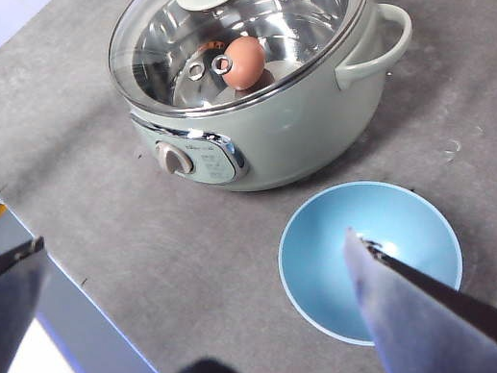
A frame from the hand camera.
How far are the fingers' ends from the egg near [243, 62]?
Roughly 30.9 cm
